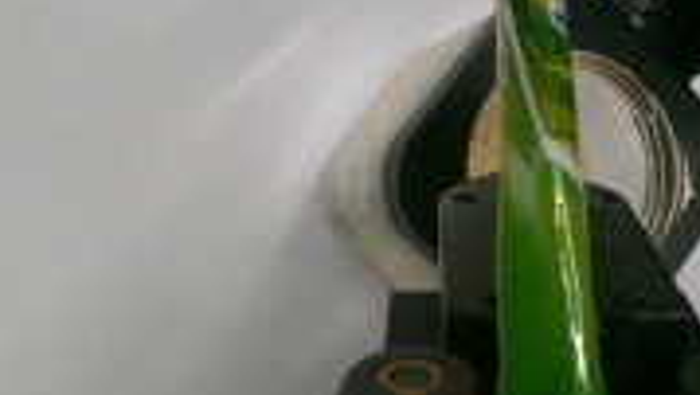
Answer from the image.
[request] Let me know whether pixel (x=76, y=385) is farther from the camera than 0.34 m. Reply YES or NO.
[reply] NO.
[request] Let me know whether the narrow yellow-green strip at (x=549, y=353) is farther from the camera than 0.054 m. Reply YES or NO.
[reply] YES.
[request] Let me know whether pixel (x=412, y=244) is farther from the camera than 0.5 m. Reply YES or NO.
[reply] NO.
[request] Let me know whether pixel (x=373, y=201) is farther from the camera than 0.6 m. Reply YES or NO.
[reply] NO.
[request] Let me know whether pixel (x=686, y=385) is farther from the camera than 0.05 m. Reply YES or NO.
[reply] YES.
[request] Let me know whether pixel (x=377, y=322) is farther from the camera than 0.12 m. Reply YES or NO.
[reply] YES.
